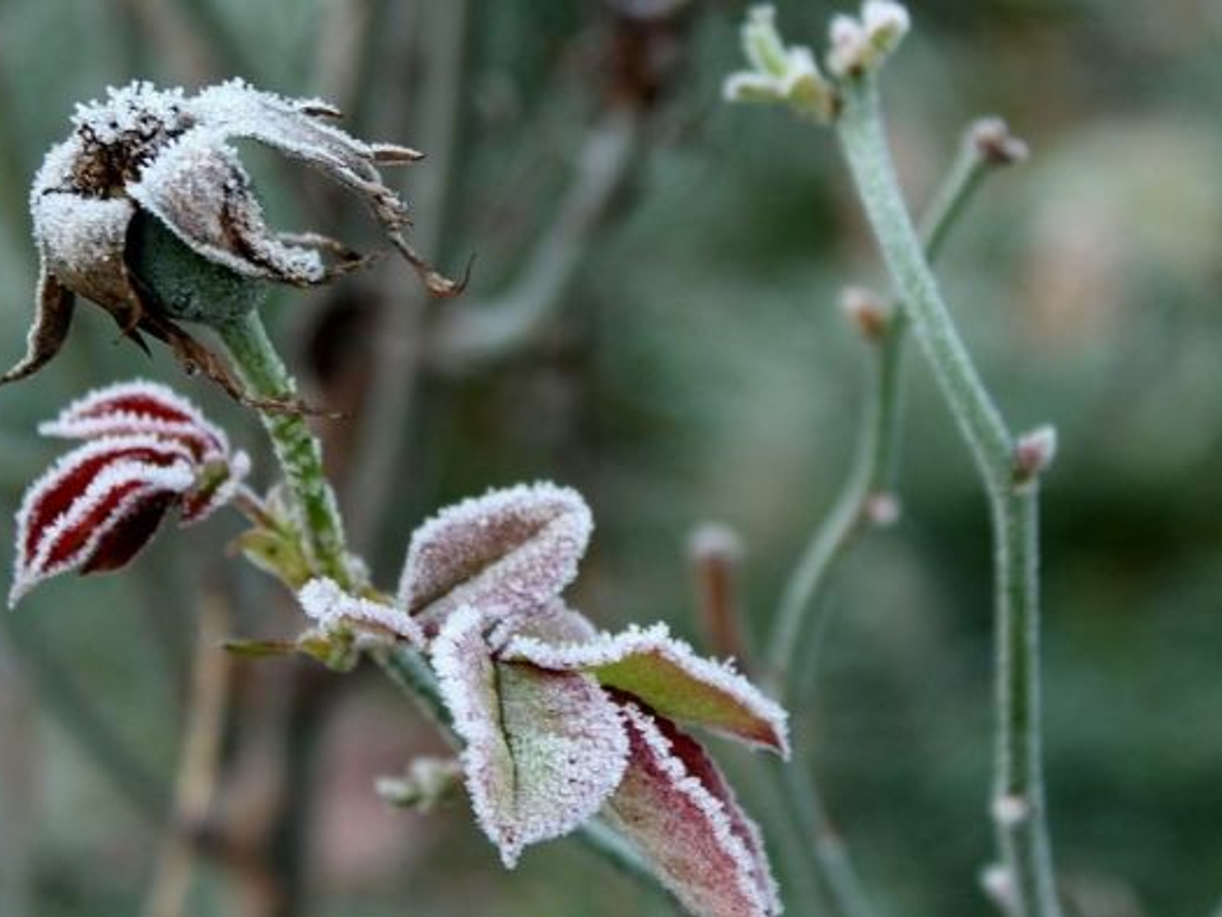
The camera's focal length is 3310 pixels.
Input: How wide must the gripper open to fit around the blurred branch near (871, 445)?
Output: 5mm
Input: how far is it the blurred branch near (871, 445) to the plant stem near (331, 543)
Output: 105mm
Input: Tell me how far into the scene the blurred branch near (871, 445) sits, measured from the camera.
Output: 374mm
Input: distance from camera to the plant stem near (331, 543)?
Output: 289mm
